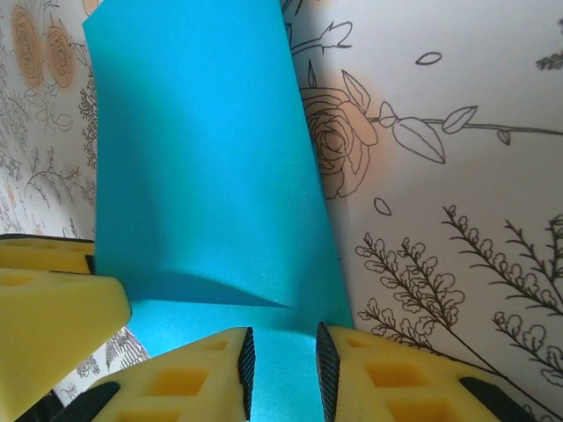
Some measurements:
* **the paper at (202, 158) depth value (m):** 0.10
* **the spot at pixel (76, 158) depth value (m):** 0.17
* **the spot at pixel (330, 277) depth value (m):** 0.09
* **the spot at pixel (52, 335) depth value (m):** 0.09
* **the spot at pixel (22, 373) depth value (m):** 0.08
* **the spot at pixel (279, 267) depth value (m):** 0.09
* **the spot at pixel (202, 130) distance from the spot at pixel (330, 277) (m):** 0.05
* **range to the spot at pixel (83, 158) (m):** 0.17
